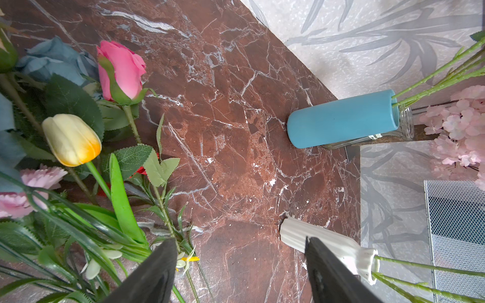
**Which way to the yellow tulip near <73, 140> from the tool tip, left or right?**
Left.

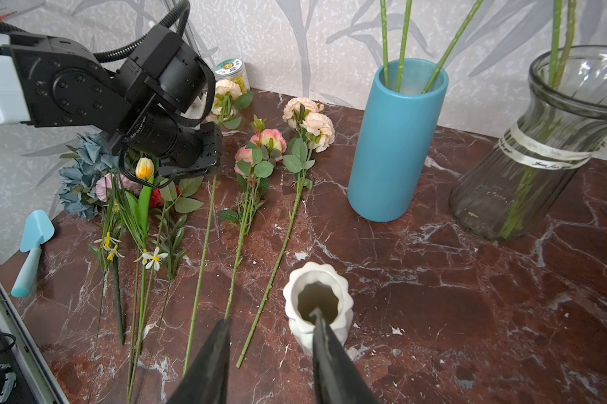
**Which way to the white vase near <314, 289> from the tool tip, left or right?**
Right.

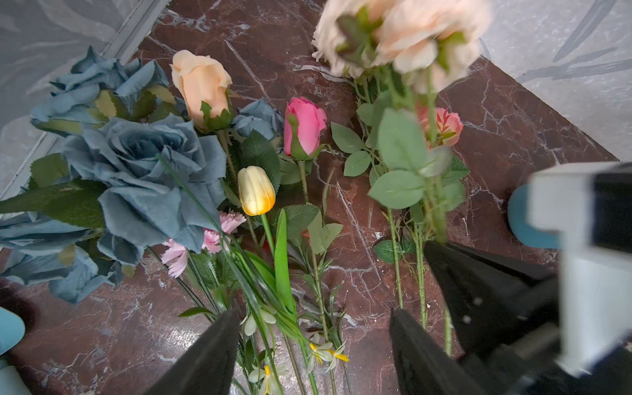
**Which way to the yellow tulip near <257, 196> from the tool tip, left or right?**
Left.

